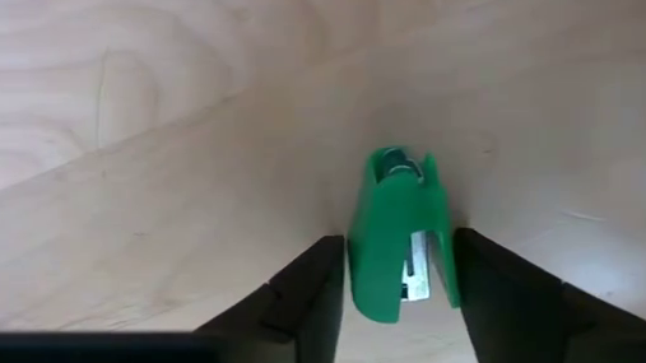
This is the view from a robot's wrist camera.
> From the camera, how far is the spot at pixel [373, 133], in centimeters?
8.1 centimeters
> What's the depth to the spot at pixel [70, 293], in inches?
4.0 inches
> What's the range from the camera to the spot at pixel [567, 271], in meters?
0.094 meters
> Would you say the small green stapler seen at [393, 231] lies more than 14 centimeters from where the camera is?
no
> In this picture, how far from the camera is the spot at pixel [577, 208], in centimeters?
8.6 centimeters
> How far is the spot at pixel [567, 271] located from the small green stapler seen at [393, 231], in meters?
0.046 meters
